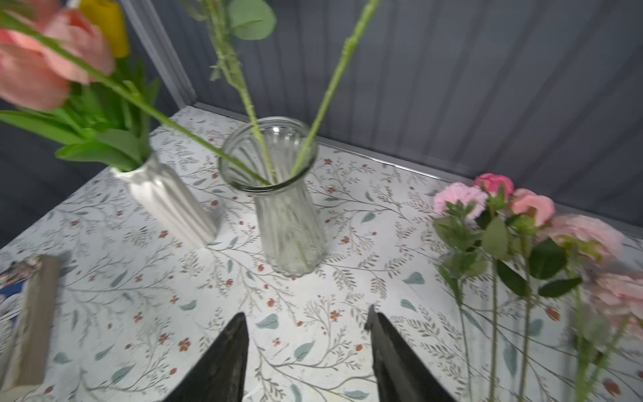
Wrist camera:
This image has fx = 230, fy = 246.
**In the camera image, which side of the hand is the white ribbed vase on: right or left?**
left

**To keep away from the ruffled pale pink bloom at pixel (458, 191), should the gripper head left or head right?**
left

